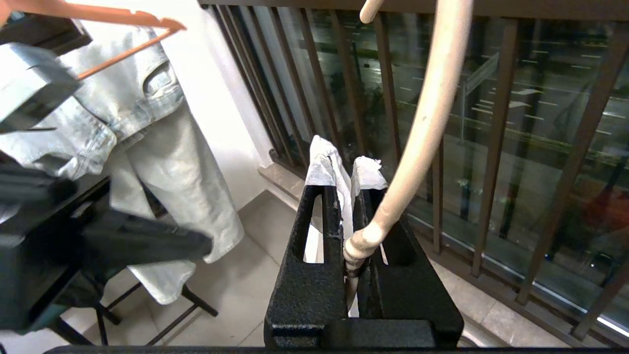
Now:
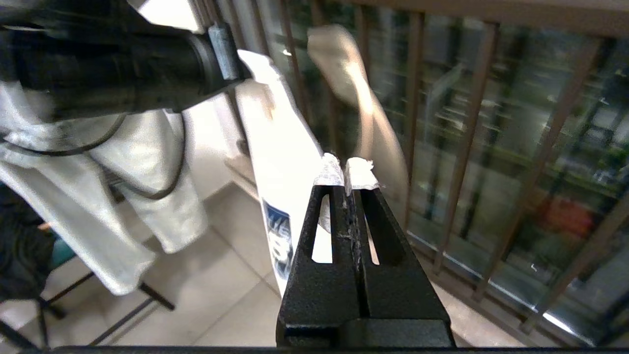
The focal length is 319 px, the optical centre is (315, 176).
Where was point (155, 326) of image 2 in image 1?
[200, 331]
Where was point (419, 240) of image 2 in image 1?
[454, 241]
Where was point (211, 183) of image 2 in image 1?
[246, 193]
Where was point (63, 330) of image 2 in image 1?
[120, 334]
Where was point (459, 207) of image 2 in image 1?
[496, 202]
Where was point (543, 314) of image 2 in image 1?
[597, 318]
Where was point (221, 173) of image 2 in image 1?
[257, 183]
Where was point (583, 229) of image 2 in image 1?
out of view
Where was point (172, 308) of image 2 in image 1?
[214, 313]
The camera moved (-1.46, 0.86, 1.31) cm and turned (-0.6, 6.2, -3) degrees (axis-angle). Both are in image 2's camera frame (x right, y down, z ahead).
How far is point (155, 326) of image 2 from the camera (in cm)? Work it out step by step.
Match in image 1: (200, 331)
Lens distortion: small
Corrected for the turn = (200, 331) rotated by (0.6, -6.2, 3) degrees = (152, 327)
Shift in x = 152 - 155 = -3 px, too small to triangulate
Estimated depth: about 139.1 cm
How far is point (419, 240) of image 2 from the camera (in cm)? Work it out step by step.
Match in image 1: (454, 241)
Lens distortion: small
Corrected for the turn = (454, 241) rotated by (0.6, -6.2, 3) degrees = (411, 241)
Shift in x = 411 - 419 = -8 px, too small to triangulate
Estimated depth: about 100.4 cm
